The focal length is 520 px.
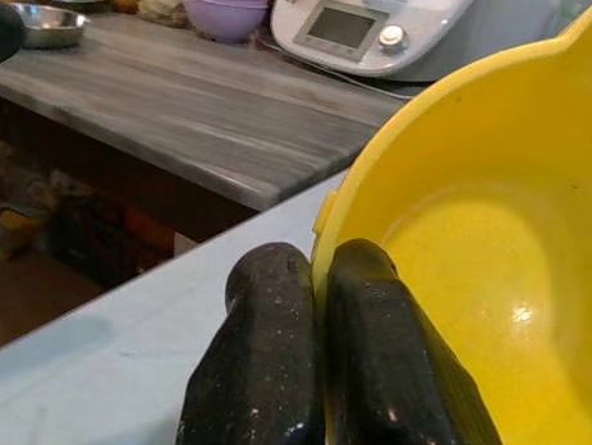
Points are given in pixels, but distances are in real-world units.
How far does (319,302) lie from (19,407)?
0.149 meters

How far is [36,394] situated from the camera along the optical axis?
0.610 ft

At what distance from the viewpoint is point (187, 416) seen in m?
0.061

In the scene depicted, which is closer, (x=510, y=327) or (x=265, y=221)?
(x=510, y=327)

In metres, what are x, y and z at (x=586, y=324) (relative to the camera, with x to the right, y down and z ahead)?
(0.082, 0.029, 0.150)

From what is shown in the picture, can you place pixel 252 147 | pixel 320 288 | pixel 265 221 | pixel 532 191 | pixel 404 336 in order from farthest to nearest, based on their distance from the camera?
pixel 252 147 → pixel 265 221 → pixel 532 191 → pixel 320 288 → pixel 404 336

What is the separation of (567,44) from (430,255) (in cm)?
5.6

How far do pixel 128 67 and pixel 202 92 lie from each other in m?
0.112

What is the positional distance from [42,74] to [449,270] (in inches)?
21.09

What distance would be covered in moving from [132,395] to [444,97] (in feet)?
0.532

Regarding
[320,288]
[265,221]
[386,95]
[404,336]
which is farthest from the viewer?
[386,95]

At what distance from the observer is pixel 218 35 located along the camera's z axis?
0.843m

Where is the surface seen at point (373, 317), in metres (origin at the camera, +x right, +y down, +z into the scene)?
(0.010, 0.012, 0.068)

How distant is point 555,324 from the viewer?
14.9cm

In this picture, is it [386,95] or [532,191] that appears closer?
[532,191]

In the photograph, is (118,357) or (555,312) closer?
(555,312)

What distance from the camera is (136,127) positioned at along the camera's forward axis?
456mm

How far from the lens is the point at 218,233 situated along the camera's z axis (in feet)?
1.410

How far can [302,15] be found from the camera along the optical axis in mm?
786

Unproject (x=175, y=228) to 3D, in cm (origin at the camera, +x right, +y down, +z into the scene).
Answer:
(-11.0, 0.5, 46.7)

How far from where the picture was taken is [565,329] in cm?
14.9

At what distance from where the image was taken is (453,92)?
0.090 meters

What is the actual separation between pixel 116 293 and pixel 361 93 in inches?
20.60
